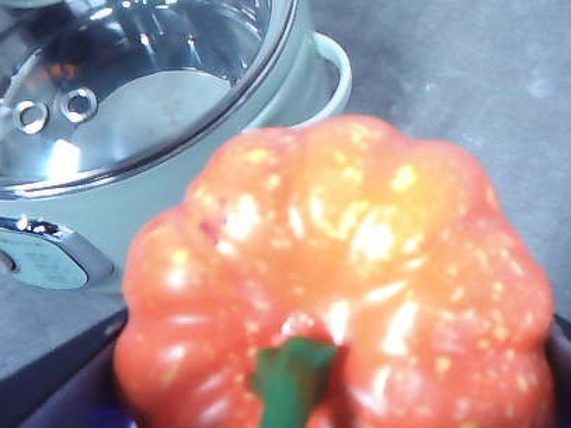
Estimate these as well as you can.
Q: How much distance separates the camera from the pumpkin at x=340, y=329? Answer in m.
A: 0.093 meters
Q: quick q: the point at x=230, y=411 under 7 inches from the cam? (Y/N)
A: Y
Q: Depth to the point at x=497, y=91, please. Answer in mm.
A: 439 millimeters
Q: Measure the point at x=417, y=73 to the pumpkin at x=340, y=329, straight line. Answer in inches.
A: 15.6 inches
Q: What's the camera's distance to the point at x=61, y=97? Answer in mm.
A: 450 millimeters
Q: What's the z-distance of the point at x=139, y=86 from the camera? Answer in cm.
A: 46.7 centimeters
